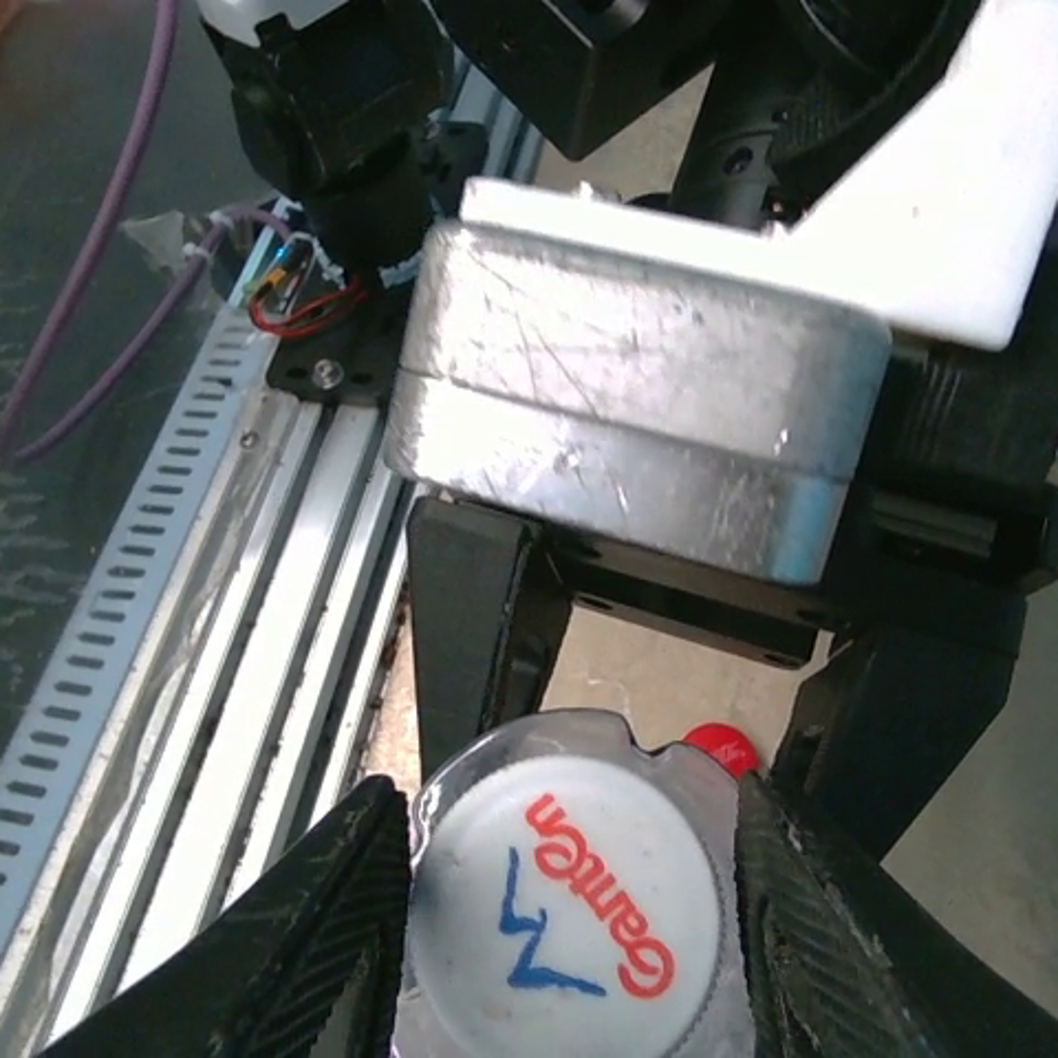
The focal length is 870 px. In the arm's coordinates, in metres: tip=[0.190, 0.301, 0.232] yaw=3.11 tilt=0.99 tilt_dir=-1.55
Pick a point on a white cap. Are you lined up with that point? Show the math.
White cap: pixel (567, 915)
Going straight down, the gripper lands at: (573, 818)
Offset right in the image ≈ 0.000 m
Offset up in the image ≈ -0.010 m
Image right, in the arm's axes = (cos(yaw), sin(yaw)) = (cos(3.11), sin(3.11)) = (-1.000, 0.032)
Image up, in the arm's axes = (-sin(yaw), cos(yaw)) = (-0.032, -1.000)
Move = offset right * image right + offset up * image up = 0.000 * (-1.000, 0.032) + (-0.010) * (-0.032, -1.000) = (0.000, 0.010) m
New position = tip + move = (0.190, 0.301) + (0.000, 0.010) = (0.190, 0.311) m
Distance to move = sqrt(0.000^2 + 0.010^2) = 0.010 m
Lined up (within 0.02 m)? 0.010 < 0.02, so yes
